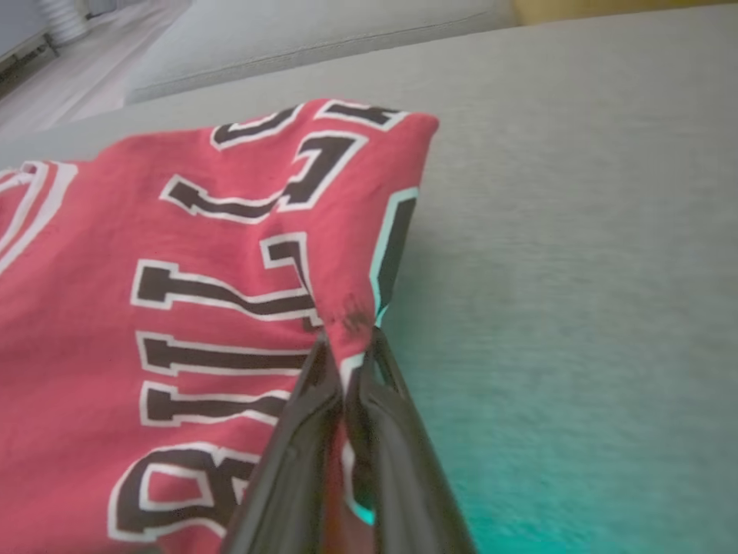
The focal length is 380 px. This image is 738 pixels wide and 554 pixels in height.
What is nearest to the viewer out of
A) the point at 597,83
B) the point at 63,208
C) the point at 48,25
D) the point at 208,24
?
the point at 63,208

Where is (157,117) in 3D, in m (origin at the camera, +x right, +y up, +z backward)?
(-0.159, 0.120, -0.282)

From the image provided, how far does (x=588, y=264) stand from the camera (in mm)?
130

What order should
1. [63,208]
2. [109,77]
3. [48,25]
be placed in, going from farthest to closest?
[48,25], [109,77], [63,208]

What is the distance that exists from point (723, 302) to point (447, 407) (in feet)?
0.291

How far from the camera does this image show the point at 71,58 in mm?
2268

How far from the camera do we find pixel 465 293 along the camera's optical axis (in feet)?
0.422

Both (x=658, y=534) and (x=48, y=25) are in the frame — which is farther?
(x=48, y=25)

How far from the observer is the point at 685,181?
148mm

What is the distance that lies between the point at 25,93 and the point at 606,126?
2.797 metres

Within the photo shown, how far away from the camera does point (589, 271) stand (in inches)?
5.04

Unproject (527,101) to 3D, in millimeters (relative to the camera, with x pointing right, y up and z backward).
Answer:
(79, 87, -200)

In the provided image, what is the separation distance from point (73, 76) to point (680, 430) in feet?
9.010

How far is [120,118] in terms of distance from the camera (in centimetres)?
30.3

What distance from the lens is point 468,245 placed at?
5.57 inches

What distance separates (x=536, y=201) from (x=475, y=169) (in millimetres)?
31

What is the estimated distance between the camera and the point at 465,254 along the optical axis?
0.457 ft

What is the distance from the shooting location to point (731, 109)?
0.175 metres

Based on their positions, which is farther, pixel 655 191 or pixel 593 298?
pixel 655 191

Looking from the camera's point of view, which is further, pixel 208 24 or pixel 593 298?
pixel 208 24

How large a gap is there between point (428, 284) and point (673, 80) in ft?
0.582

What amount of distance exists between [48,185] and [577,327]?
20.8 cm

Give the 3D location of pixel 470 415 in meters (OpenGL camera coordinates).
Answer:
(0.028, -0.039, -0.104)
